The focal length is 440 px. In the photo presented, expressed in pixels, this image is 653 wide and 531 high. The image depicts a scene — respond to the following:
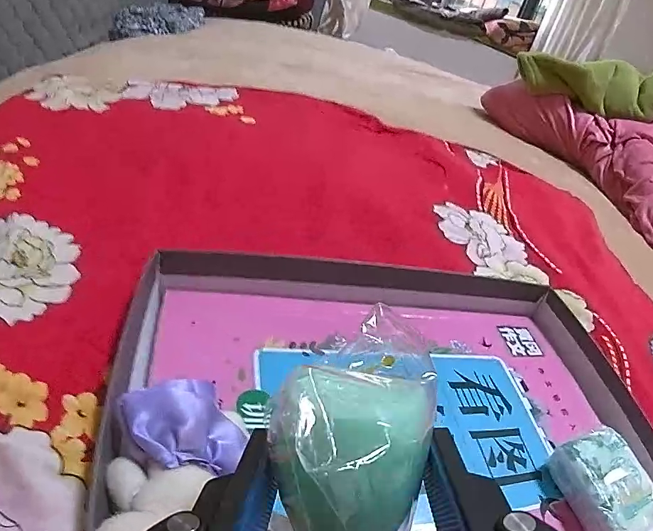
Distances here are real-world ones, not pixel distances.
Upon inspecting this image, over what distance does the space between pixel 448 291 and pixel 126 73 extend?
2.099 ft

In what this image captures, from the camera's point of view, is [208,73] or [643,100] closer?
[208,73]

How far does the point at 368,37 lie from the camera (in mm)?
2477

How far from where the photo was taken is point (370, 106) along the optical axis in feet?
2.456

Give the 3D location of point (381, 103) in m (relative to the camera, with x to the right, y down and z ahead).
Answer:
(0.100, -0.315, 0.798)

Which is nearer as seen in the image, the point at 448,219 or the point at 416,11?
the point at 448,219

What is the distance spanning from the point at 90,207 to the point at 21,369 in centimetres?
16.0

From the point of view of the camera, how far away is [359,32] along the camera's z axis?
245.5 cm

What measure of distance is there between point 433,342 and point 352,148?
292 millimetres

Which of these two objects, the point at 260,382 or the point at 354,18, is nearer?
the point at 260,382

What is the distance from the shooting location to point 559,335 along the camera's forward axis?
30.5 centimetres

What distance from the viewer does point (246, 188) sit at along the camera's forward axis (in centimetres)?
37.7

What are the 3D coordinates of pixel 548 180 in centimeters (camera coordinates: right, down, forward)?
(40.6, -17.0, 72.9)

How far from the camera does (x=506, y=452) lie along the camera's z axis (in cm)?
21.3

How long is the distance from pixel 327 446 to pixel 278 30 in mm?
1571

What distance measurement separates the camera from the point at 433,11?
242.1 cm

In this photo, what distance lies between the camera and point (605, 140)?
82.8cm

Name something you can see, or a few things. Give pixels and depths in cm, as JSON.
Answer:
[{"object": "purple satin pouch", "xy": [181, 421], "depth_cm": 14.7}, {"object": "shallow cardboard box", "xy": [344, 266], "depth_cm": 28.6}, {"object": "green blanket", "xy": [643, 94], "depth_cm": 81.3}, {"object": "red floral blanket", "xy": [217, 172], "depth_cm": 38.6}, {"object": "white plush toy", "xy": [146, 492], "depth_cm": 12.2}, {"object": "small teal tissue pack", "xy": [607, 485], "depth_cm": 17.3}]
